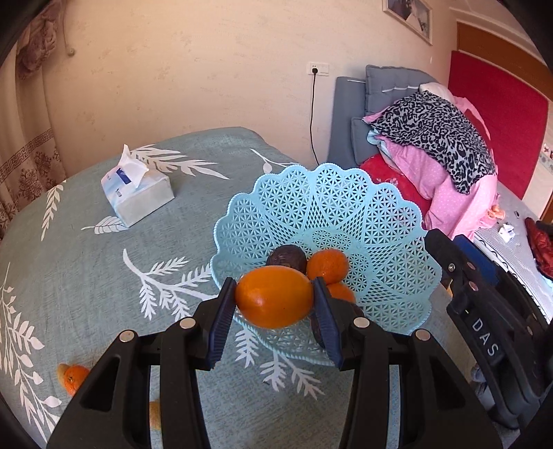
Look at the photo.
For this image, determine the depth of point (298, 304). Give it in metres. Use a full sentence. From the viewpoint of this photo, point (298, 304) is 0.105 metres away.
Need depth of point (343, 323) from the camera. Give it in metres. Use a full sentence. Point (343, 323) lies at roughly 0.079 metres from the camera.
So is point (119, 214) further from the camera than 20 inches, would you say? no
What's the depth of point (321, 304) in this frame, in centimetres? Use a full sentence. Along the camera's viewing axis, point (321, 304) is 9.8 centimetres out.
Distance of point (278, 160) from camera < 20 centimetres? no
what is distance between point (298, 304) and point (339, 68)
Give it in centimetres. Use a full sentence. Point (298, 304) and point (339, 68) are 157.7 centimetres apart.
